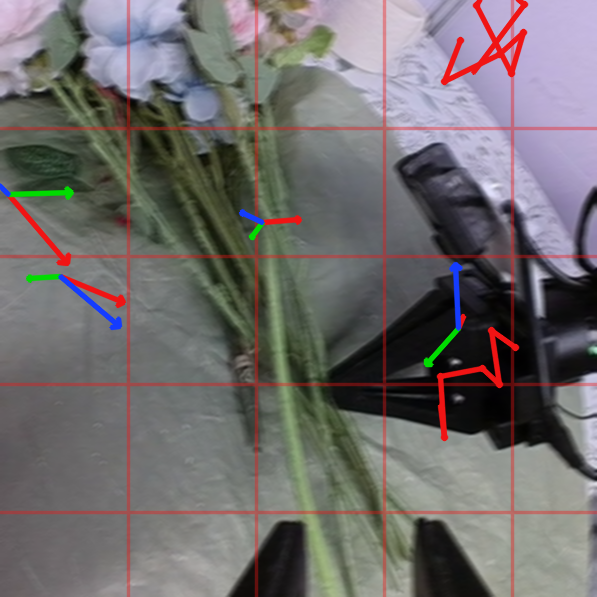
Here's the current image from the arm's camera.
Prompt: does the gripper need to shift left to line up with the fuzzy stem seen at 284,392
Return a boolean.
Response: True

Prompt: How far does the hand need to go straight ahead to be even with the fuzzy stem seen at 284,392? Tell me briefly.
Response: The fuzzy stem seen at 284,392: 4.4 inches.

